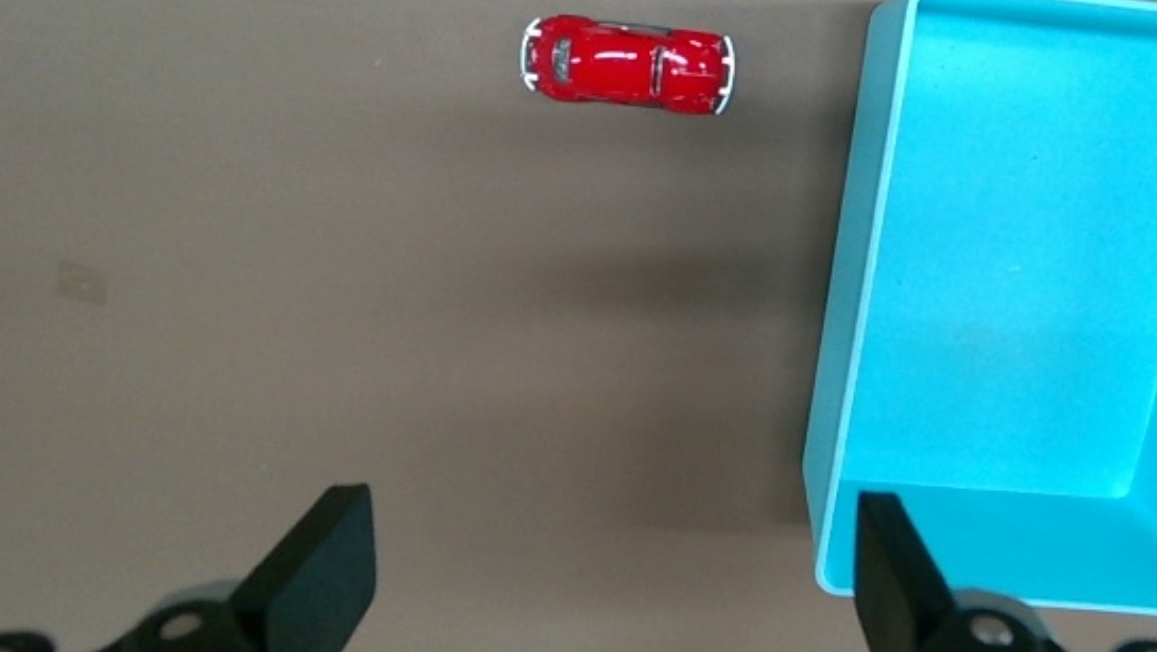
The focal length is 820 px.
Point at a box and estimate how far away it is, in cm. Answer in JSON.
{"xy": [841, 338], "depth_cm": 43.4}
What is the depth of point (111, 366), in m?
0.503
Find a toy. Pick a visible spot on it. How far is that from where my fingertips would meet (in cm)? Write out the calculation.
Where the fingertips would meet: pixel (622, 512), depth ≈ 16.4 cm
Toy: pixel (629, 64), depth ≈ 43.4 cm
Forward = object depth − fingertip depth = 43.4 − 16.4 = 27.0 cm
Right of the fingertips ≈ -1.4 cm
Down from the fingertips ≈ -13.8 cm
Total distance = √(forward² + right² + down²) = √(27.0² + (-1.4)² + (-13.8)²) = 30.4 cm
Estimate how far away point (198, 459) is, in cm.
51.9
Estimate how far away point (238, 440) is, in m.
0.516
